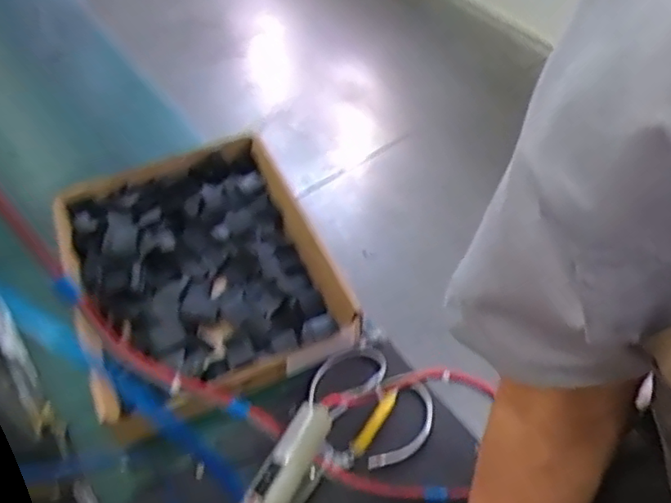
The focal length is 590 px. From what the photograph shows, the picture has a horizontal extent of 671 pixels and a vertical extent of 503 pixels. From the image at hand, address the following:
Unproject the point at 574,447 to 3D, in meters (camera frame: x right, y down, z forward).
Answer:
(0.141, 0.115, 0.348)

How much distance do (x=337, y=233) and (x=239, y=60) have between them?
1.11m

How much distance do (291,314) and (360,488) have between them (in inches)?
7.17

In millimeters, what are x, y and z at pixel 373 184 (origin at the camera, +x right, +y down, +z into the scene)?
(129, -224, 1995)

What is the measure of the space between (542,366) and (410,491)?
23.2 centimetres

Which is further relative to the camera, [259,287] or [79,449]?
[259,287]

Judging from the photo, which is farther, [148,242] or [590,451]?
[148,242]

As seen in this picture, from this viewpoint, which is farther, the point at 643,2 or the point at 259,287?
the point at 259,287

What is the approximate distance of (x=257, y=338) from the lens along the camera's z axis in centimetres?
58.9

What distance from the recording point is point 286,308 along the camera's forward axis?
2.001 feet

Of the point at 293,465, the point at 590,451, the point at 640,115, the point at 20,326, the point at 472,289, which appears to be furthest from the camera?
the point at 20,326

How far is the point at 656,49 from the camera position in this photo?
0.497 ft

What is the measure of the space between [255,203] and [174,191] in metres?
0.11

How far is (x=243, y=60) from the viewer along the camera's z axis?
256.7 cm

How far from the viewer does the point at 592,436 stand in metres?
0.35

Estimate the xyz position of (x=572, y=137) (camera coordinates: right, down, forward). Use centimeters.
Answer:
(7.0, -3.4, 17.5)

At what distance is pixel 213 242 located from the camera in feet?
2.22

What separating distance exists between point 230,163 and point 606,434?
0.55 m

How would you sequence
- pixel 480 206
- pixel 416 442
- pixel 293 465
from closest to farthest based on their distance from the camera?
1. pixel 293 465
2. pixel 416 442
3. pixel 480 206

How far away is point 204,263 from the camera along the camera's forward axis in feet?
2.17

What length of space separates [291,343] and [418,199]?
4.956 ft

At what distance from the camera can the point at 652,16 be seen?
0.511 ft

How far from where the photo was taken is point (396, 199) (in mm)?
1996
